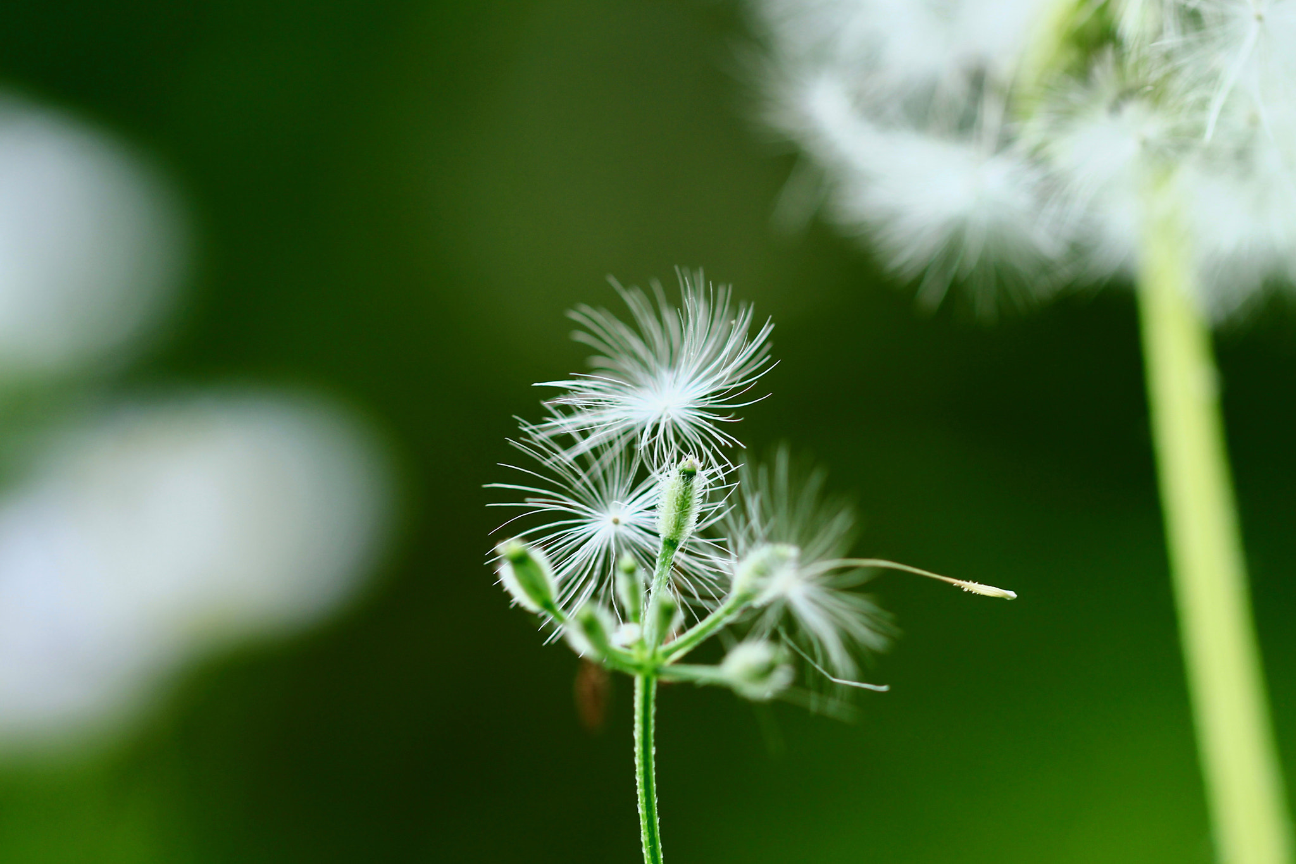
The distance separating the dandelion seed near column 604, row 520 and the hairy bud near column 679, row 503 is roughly 1.2 cm.
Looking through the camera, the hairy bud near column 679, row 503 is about 6.4 cm away.
